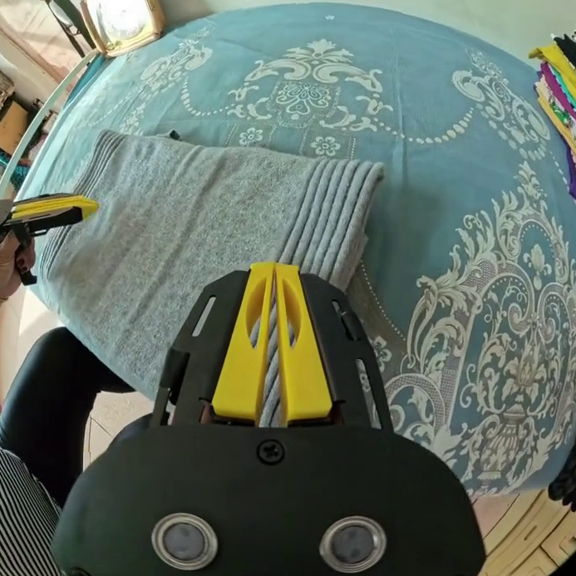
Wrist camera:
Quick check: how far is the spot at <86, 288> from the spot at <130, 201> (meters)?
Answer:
0.140 m
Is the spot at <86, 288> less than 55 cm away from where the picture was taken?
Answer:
Yes
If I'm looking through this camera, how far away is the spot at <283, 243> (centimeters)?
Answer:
21.9 cm
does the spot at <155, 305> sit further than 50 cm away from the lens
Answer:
No
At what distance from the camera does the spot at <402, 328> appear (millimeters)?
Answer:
225 mm
